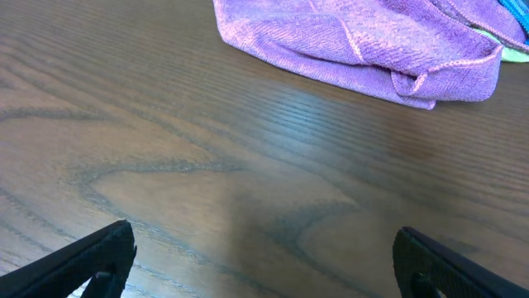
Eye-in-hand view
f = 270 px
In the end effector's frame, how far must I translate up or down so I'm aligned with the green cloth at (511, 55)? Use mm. Go 48 millimeters up.
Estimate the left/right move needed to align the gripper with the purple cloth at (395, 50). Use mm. Looks like 94 millimeters right.
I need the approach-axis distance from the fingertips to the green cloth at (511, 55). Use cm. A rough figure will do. Approx. 18 centimeters.
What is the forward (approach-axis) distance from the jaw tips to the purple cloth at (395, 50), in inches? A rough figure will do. 5 inches along the approach axis.
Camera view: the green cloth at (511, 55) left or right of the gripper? Right.
